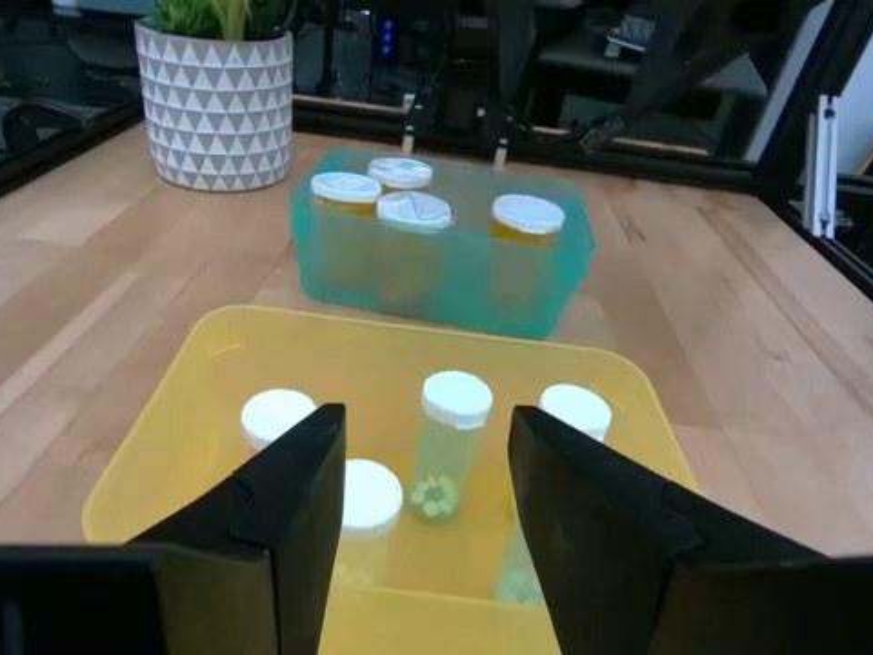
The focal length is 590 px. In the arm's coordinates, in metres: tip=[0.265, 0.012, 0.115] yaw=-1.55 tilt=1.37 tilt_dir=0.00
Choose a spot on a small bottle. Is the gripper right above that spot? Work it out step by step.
Small bottle: at (457, 393)
Spot straight below the gripper: below the picture
Offset right in the picture ~ 0.028 m
Offset up in the picture ~ 0.098 m
Picture right, in the arm's axes = (cos(yaw), sin(yaw)) = (cos(-1.55), sin(-1.55)) = (0.021, -1.000)
Picture up, in the arm's axes = (-sin(yaw), cos(yaw)) = (1.000, 0.021)
Move = offset right * picture right + offset up * picture up = 0.028 * (0.021, -1.000) + 0.098 * (1.000, 0.021) = (0.099, -0.026) m
Goal = tip + move = (0.265, 0.012) + (0.099, -0.026) = (0.364, -0.014) m
Length of the move = sqrt(0.099**2 + (-0.026)**2) = 0.102 m
Lined up (within 0.02 m)? 0.102 >= 0.02, so no
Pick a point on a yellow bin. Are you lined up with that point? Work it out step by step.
Yellow bin: at (357, 362)
Spot straight below the gripper: below the picture
Offset right in the picture ~ -0.010 m
Offset up in the picture ~ 0.135 m
Picture right, in the arm's axes = (cos(yaw), sin(yaw)) = (cos(-1.55), sin(-1.55)) = (0.021, -1.000)
Picture up, in the arm's axes = (-sin(yaw), cos(yaw)) = (1.000, 0.021)
Move = offset right * picture right + offset up * picture up = -0.010 * (0.021, -1.000) + 0.135 * (1.000, 0.021) = (0.135, 0.013) m
Goal = tip + move = (0.265, 0.012) + (0.135, 0.013) = (0.400, 0.025) m
Length of the move = sqrt(0.135**2 + 0.013**2) = 0.136 m
Lined up (within 0.02 m)? 0.136 >= 0.02, so no
